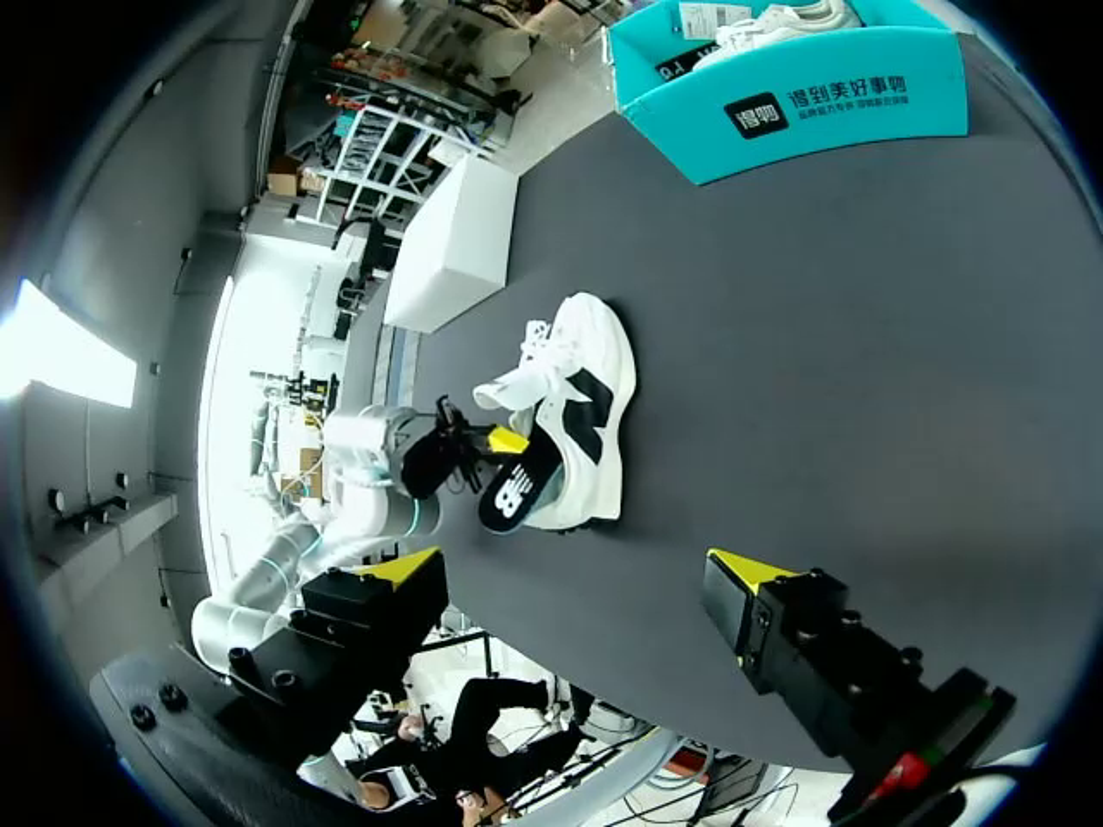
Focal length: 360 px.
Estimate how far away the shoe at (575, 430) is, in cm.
43.3
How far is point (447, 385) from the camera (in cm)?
80.8
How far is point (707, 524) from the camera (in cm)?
34.4
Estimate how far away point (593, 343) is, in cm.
41.1
